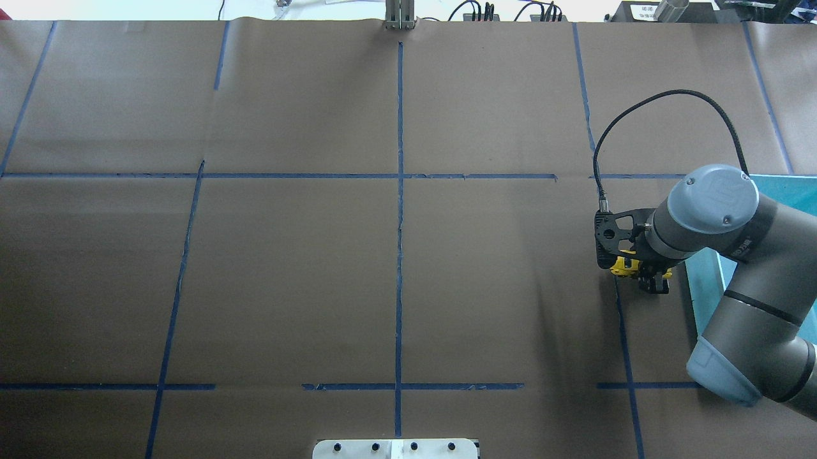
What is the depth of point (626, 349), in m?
0.785
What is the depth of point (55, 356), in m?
0.764
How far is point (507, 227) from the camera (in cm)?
86.0
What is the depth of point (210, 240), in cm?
84.7
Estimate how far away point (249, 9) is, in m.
1.189
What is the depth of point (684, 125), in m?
0.944
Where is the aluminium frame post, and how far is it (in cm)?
(400, 14), 99.1 cm
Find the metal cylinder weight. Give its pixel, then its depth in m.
(666, 11), 1.080 m
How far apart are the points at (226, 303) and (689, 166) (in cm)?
94.1
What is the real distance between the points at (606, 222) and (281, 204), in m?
0.584
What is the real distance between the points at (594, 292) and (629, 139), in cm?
34.6
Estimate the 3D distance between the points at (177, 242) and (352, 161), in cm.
36.8
